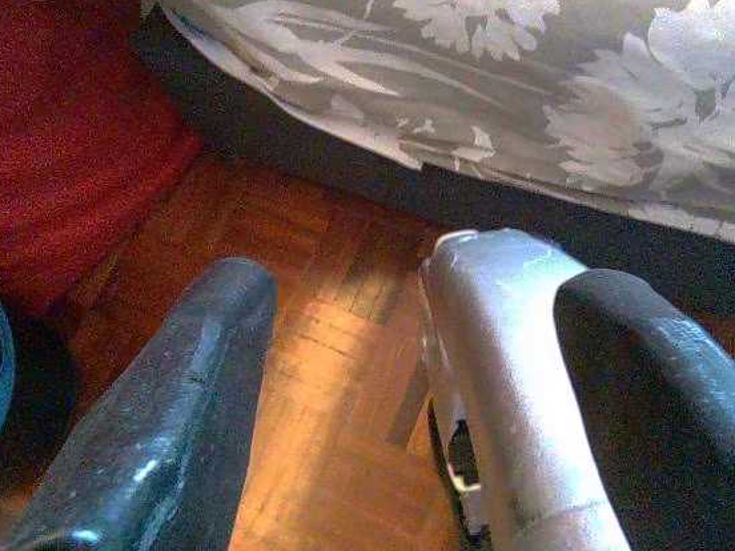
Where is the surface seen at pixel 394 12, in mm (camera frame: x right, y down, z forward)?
(18, -175, 348)

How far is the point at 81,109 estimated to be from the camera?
1.906 feet

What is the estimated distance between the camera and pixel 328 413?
633 millimetres

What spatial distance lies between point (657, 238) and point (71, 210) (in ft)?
2.077

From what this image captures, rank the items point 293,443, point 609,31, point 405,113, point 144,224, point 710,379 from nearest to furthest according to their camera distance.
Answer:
point 710,379 < point 609,31 < point 405,113 < point 293,443 < point 144,224

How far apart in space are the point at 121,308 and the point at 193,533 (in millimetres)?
710

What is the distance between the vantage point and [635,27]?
0.288 meters

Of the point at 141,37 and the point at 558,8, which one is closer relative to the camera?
the point at 558,8

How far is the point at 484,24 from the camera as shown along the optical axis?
1.062 ft

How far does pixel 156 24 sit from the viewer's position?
52.2 centimetres

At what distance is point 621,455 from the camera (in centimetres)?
8.1

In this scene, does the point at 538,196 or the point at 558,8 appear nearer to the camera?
the point at 558,8

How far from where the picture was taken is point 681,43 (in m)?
0.284

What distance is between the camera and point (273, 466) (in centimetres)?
62.4

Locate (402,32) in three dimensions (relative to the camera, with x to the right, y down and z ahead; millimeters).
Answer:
(24, -167, 360)

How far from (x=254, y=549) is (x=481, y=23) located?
0.572m

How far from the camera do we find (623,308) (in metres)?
0.080

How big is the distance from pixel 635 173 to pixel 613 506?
348mm

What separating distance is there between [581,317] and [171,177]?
2.353 feet

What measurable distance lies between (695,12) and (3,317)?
607 mm

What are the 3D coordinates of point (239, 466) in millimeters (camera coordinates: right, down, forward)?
(-19, 28, 78)

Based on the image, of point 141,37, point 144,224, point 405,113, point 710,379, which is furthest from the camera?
point 144,224

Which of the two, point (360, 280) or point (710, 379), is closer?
point (710, 379)
